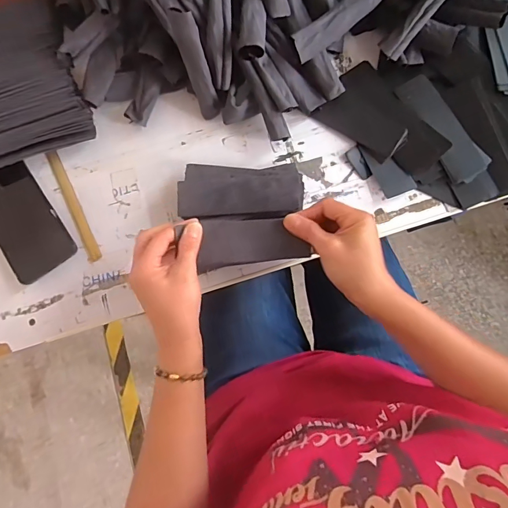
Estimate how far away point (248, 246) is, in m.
0.427
